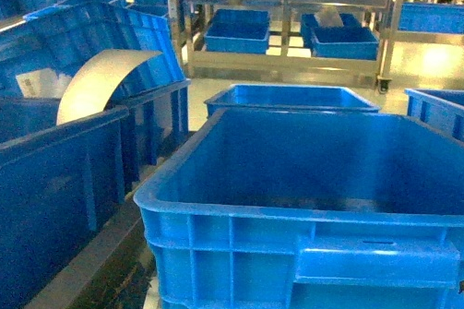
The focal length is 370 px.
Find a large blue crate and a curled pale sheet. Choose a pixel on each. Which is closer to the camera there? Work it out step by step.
Large blue crate: pixel (325, 234), depth: about 23.4 cm
Curled pale sheet: pixel (90, 89), depth: about 54.9 cm
Comparison: 23.4 < 54.9
Closer: large blue crate
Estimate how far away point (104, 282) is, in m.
0.081
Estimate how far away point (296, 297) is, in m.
0.260
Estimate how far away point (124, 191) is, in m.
0.637
